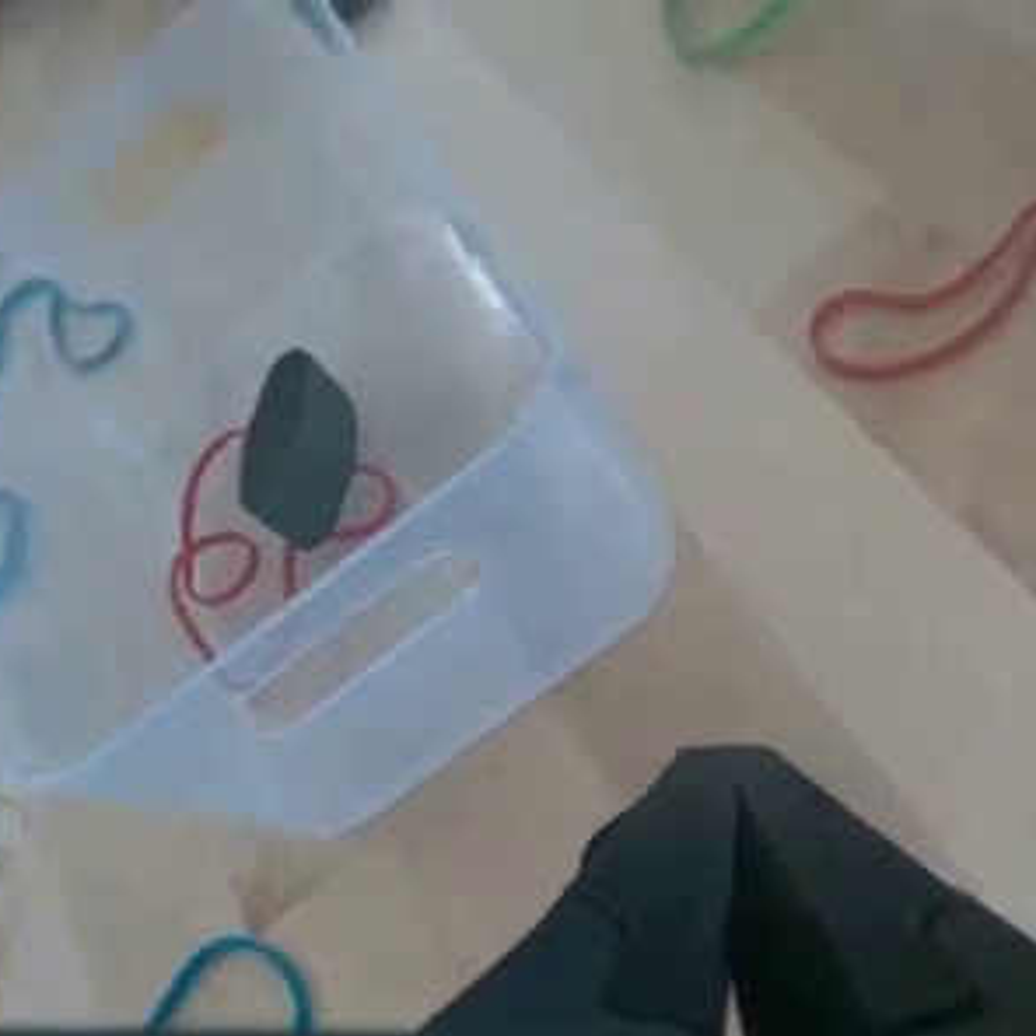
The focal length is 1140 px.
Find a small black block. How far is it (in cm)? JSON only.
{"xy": [295, 460], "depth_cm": 30.2}
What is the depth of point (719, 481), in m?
0.27
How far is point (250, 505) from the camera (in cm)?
30.1
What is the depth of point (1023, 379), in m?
0.25
